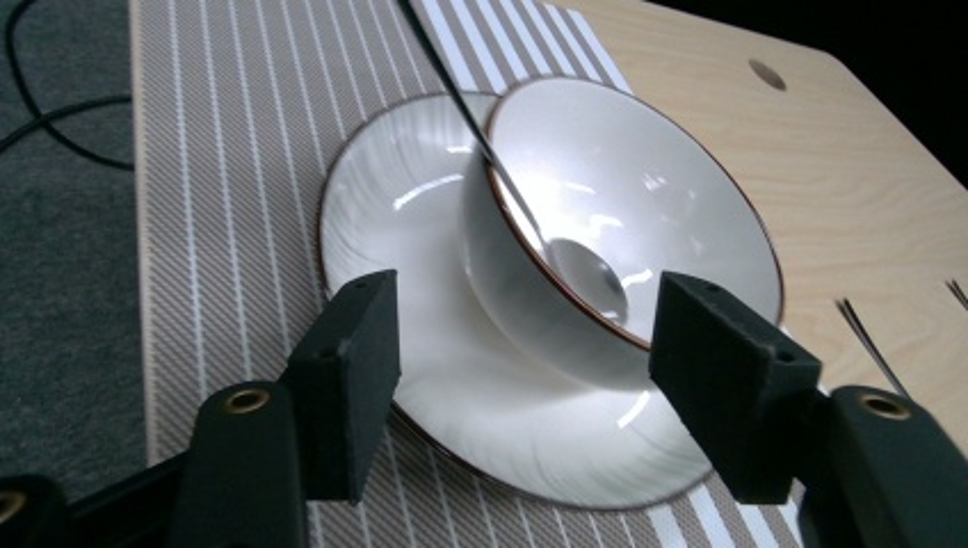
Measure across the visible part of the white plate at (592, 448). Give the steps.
Physical size ≈ 14.6 cm
Edge pixels: (348, 149), (607, 509)
Size in pixels = sqrt((607 - 348)^2 + (509 - 149)^2) = 443 px
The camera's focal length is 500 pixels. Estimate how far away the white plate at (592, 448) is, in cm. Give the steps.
Depth = focal length * physical size / size in pixels = 500 * 14.6 / 443 = 16.5 cm
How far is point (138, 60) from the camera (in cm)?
20.5
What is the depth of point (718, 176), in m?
0.194
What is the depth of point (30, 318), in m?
0.703
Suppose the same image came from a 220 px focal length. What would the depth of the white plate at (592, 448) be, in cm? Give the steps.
Depth = focal length * physical size / size in pixels = 220 * 14.6 / 443 = 7.3 cm
